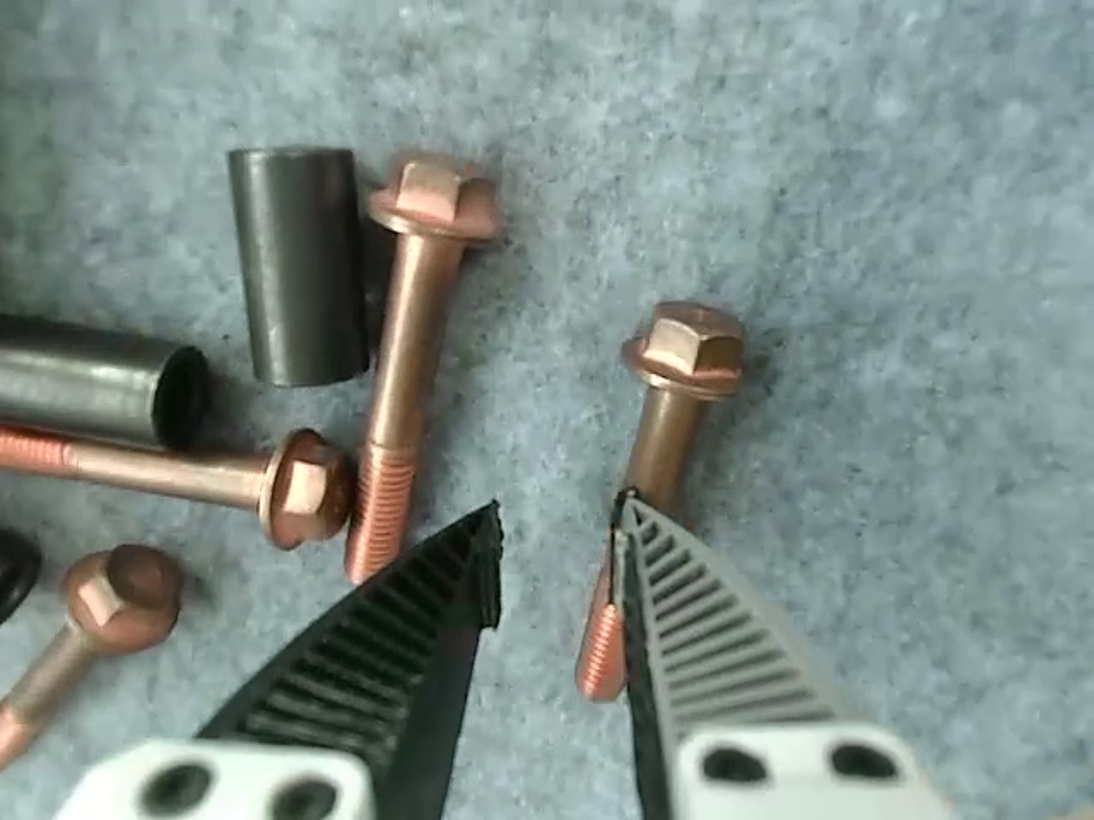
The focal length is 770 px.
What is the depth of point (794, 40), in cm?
11.1
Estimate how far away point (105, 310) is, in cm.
13.6
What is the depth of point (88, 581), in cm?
13.6
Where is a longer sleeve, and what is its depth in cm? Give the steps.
Location: (89, 378)
Opposite edges: (88, 437), (107, 329)
Span in pixels = sqrt((107 - 88)**2 + (437 - 329)**2) = 110 px
Real span ~ 1.8 cm
Depth = focal length * real span / span in pixels = 770 * 1.8 / 110 = 12.6 cm
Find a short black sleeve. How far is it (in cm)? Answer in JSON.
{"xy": [298, 262], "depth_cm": 11.2}
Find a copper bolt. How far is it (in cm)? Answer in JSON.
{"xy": [672, 427], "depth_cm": 12.1}
